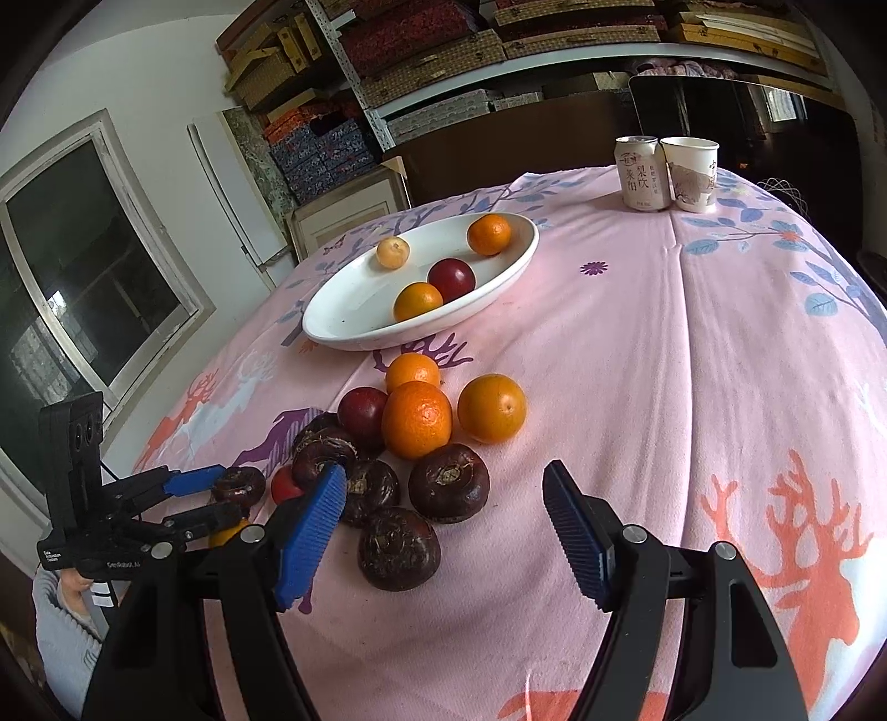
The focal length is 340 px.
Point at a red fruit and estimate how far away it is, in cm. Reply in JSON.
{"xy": [450, 276], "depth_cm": 27.2}
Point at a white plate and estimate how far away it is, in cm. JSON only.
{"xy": [349, 314], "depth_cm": 36.5}
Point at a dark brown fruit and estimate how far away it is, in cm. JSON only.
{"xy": [398, 552], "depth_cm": 13.6}
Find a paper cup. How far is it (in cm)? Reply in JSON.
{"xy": [691, 158], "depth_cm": 23.5}
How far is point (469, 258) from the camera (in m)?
0.358
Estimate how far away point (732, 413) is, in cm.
13.2
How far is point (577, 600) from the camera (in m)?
0.109
